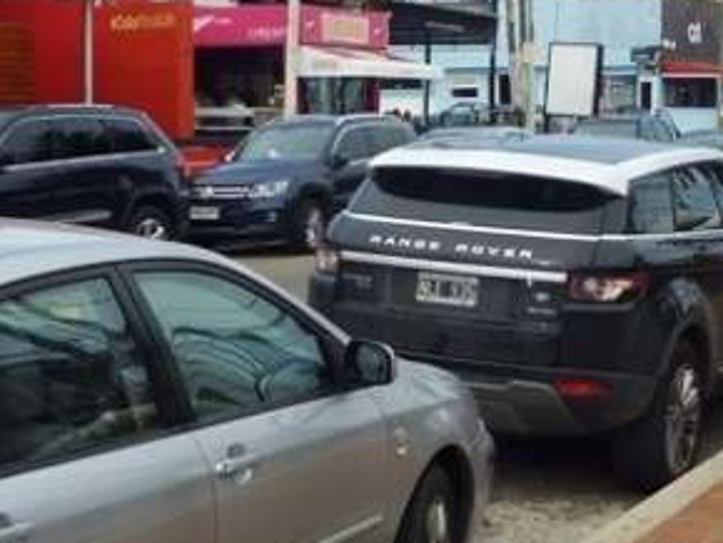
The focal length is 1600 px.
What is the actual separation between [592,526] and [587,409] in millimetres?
519

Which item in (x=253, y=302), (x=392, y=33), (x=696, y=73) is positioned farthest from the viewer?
(x=696, y=73)

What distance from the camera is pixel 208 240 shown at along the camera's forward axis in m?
18.9

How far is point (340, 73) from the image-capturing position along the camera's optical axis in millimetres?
32489

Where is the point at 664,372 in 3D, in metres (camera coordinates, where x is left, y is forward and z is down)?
(-1.38, 7.24, 0.46)

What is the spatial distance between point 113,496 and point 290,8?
89.1ft

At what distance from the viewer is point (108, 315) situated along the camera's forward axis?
411cm

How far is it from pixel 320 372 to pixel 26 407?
1349 millimetres

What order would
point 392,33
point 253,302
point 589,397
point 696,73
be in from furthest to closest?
point 696,73 → point 392,33 → point 589,397 → point 253,302

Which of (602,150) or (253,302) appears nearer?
(253,302)

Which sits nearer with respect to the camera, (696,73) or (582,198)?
(582,198)

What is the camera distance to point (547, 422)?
712 centimetres

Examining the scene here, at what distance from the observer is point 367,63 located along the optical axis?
33695 mm

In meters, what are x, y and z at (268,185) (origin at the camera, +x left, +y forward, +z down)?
(1.08, 18.60, -1.00)

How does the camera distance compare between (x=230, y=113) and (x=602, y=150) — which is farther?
(x=230, y=113)

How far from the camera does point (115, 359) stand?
13.3 feet

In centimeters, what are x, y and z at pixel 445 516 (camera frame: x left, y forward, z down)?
(-29, 555, 85)

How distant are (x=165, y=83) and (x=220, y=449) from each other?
2581cm

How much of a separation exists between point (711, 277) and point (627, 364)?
1108 mm

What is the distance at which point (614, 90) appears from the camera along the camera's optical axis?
62434 millimetres

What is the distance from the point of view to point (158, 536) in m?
3.87

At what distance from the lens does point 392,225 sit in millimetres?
7569

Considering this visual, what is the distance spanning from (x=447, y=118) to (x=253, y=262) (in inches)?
784
